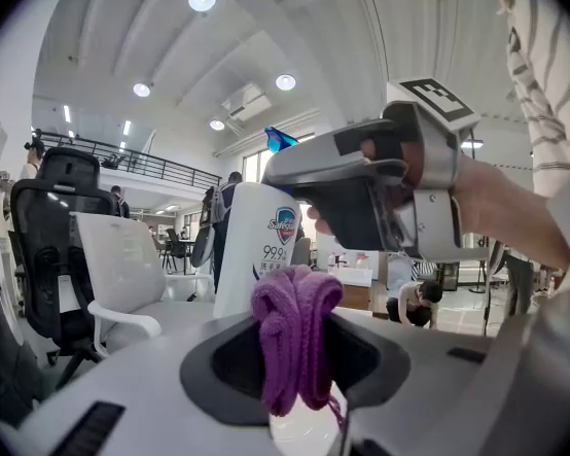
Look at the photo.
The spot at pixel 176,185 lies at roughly 15 ft from the camera.
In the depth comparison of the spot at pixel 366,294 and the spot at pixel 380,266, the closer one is the spot at pixel 366,294.
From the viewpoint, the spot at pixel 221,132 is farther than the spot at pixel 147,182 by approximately 6 ft.
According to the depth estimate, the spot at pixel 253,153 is 19 ft from the camera.
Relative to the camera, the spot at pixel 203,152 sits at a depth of 18 ft.
